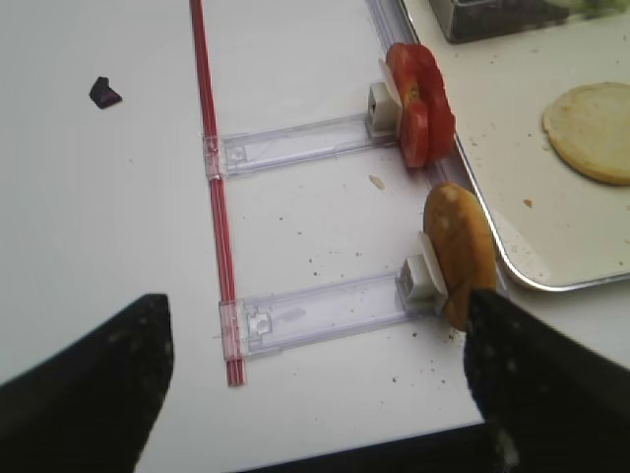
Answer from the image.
Depth reading at the tomato slices at (422, 103)? Reply in plain English.
Answer: The tomato slices at (422, 103) has a depth from the camera of 330 mm.
Say whether the counter at (109, 207) is located less than 700 mm from the camera that shot this.
Answer: yes
Which is farther away in this picture, pixel (31, 259) or pixel (254, 49)? Reply in plain English.
Answer: Of pixel (31, 259) and pixel (254, 49), the one farther from the camera is pixel (254, 49).
Let me know the depth of the red strip at (212, 188). Reply in plain English.
Answer: The distance between the lens and the red strip at (212, 188) is 373 mm.
Estimate the distance that separates the counter at (109, 207) and the tomato slices at (422, 103). Reply in plain English.
Answer: The tomato slices at (422, 103) lies at a distance from the counter at (109, 207) of about 244 mm.
depth check: pixel (295, 102) vs pixel (227, 350), which is farther
Reply in plain English.
Answer: Between pixel (295, 102) and pixel (227, 350), the greater distance from the camera belongs to pixel (295, 102).
Along the optical axis, what's the offset from pixel (191, 299) to pixel (92, 21)? Reply in plain English.
Answer: Seen from the camera, pixel (92, 21) lies further off than pixel (191, 299) by about 131 mm.
